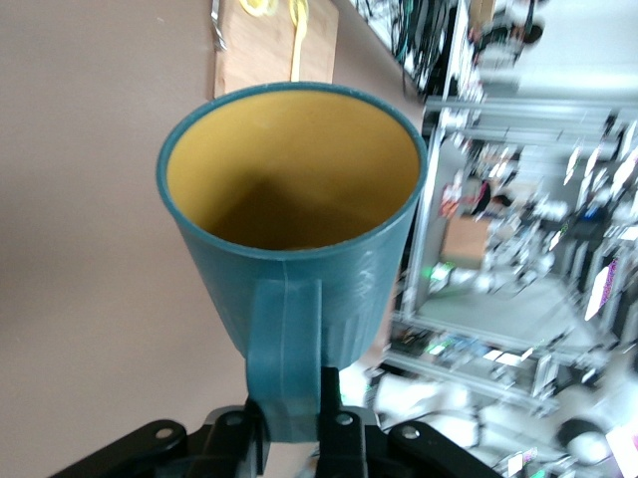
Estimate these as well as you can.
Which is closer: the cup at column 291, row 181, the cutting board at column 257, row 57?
the cup
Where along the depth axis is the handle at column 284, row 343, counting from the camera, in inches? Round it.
4 inches
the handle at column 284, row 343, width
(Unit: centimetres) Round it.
2 centimetres
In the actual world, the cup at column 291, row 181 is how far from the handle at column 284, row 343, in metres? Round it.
0.09 metres
